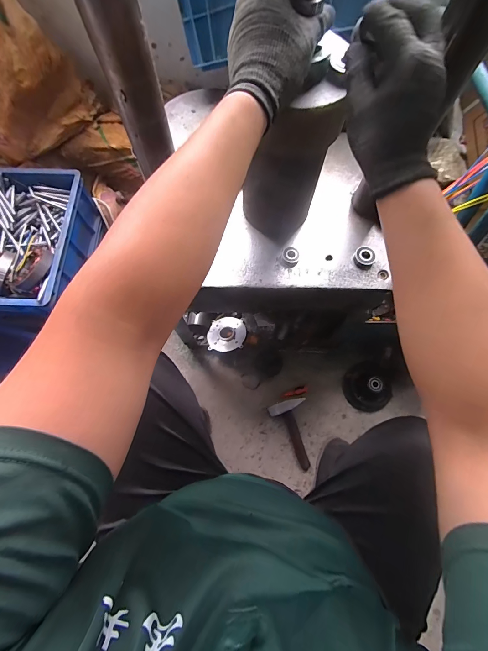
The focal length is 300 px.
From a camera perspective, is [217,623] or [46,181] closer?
[217,623]

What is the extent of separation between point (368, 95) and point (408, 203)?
107mm

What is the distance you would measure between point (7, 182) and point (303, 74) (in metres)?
0.946

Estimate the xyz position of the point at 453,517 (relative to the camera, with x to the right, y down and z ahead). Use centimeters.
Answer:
(17.5, 16.0, 25.0)

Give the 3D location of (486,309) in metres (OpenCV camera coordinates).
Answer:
(0.202, -0.013, 0.249)

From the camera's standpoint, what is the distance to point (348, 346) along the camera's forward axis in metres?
0.907

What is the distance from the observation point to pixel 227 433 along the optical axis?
90.3cm

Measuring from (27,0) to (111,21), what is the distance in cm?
82.0

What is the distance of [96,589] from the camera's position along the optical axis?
7.73 inches

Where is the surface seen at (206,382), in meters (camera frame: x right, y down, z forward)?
(-0.119, 0.179, 0.946)

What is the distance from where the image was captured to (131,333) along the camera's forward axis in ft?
0.731

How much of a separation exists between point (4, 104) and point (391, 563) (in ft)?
4.138

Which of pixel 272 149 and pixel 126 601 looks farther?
pixel 272 149

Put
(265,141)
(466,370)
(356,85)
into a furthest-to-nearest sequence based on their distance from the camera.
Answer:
1. (265,141)
2. (356,85)
3. (466,370)

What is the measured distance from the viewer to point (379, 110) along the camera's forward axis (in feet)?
0.893

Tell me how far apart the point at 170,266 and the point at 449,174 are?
0.764 meters

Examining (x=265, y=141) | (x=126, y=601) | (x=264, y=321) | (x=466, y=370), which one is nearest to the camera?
(x=126, y=601)

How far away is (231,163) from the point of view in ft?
0.902

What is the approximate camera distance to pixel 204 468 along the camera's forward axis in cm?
52.1

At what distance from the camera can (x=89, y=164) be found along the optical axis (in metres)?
0.933

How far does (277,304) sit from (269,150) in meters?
0.539

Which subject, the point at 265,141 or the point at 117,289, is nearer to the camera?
the point at 117,289

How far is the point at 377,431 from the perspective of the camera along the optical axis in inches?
19.47
